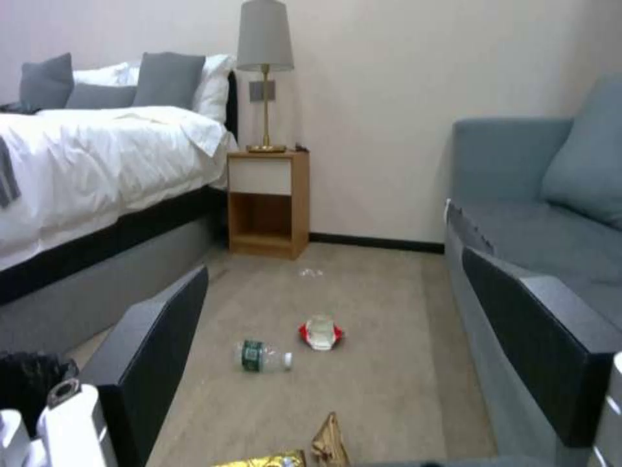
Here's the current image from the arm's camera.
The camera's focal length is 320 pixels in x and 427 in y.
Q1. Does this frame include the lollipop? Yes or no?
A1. no

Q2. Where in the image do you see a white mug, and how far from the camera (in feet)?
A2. I'd need a view that shows the white mug, and this one doesn't.

Q3. Check whether the camera can see a bottle. Yes or no?
A3. yes

